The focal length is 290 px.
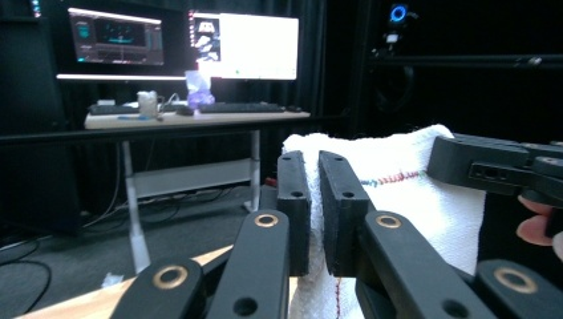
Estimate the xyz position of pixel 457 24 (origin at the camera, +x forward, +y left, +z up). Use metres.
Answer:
(1.159, -0.712, 0.548)

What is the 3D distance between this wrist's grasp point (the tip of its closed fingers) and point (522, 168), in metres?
0.135

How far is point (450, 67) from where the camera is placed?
1.145m

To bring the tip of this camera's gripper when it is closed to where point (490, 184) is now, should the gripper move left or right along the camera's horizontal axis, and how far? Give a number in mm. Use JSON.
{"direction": "right", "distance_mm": 108}

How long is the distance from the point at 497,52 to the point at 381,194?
125.7 centimetres

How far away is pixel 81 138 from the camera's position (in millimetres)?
917

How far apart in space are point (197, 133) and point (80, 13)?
79.5 cm

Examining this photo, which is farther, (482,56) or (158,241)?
(158,241)

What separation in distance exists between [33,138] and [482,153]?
1102 mm

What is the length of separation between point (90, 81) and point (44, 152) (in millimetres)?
390

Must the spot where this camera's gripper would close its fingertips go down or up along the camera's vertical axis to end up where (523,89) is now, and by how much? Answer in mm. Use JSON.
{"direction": "up", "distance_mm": 255}

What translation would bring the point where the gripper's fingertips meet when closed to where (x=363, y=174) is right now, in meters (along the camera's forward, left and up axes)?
(0.024, -0.029, 0.000)

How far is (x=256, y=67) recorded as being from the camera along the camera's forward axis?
1.695 m

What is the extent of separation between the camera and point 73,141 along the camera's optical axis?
35.69 inches

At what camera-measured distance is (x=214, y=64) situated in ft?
5.264

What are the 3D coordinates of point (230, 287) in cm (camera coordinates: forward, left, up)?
(4.9, 0.9, -2.2)

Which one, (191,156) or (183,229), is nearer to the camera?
(183,229)

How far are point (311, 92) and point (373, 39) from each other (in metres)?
1.067

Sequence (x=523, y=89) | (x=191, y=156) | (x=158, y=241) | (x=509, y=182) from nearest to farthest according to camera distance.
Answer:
(x=509, y=182) < (x=523, y=89) < (x=158, y=241) < (x=191, y=156)

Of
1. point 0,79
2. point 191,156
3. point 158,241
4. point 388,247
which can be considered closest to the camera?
point 388,247

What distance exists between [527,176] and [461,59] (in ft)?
3.792

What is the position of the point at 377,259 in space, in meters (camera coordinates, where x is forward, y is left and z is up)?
(0.062, -0.021, -0.022)

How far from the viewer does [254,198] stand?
77.18 inches

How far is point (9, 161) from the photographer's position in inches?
56.21

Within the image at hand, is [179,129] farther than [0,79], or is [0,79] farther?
[0,79]

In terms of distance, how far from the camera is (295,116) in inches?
55.92

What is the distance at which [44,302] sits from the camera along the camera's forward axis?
47.20 inches
